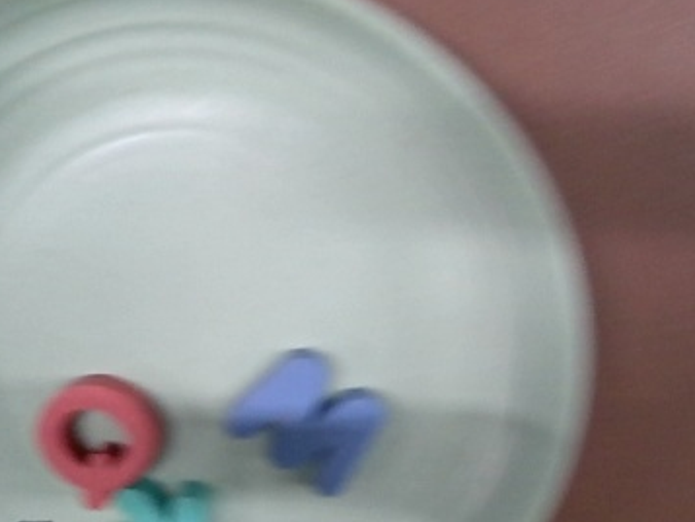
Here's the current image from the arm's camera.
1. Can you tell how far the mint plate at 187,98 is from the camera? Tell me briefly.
191 mm from the camera.
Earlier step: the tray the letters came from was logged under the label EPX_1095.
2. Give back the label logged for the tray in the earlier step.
EPX_1095
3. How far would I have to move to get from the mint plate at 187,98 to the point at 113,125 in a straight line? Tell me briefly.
Looks like 21 mm.
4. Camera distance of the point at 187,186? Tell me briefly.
Depth: 197 mm.
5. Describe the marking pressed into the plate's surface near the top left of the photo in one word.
Rings
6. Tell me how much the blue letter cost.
The photo can't show what the blue letter cost.
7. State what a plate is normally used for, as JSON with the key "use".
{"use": "serving or holding food"}
